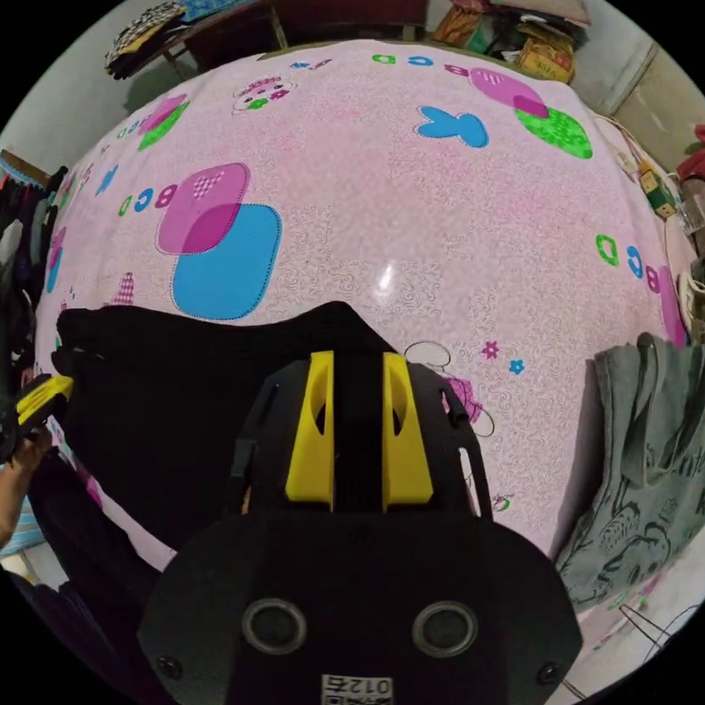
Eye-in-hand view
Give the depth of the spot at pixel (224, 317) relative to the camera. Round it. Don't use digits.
Nine inches
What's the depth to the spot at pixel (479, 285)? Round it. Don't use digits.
Eight inches
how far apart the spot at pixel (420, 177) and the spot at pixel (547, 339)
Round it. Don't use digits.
Eight inches
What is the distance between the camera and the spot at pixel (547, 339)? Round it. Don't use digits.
Seven inches
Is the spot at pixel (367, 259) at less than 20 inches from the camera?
Yes
